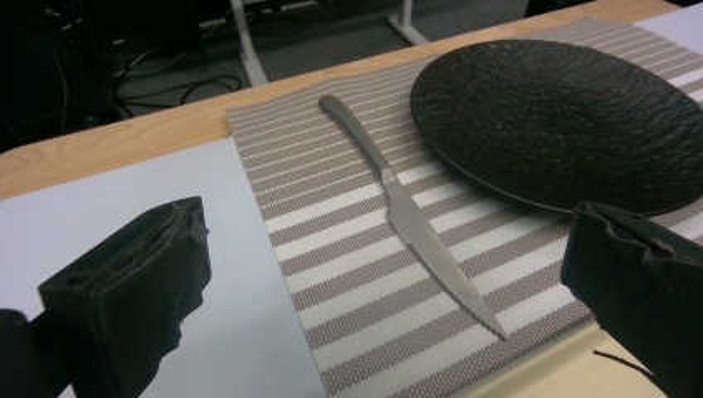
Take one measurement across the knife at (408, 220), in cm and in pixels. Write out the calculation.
Physical size ≈ 2.2 cm
Opposite edges: (394, 231), (421, 211)
Size in pixels = sqrt((421 - 394)^2 + (231 - 211)^2) = 34 px
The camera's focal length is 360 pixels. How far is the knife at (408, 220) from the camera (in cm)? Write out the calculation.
Depth = focal length * physical size / size in pixels = 360 * 2.2 / 34 = 23.3 cm
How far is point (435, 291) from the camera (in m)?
0.20
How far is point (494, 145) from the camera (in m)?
0.26
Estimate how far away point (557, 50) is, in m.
0.32
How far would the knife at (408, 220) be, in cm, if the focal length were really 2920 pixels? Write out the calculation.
Depth = focal length * physical size / size in pixels = 2920 * 2.2 / 34 = 188.9 cm
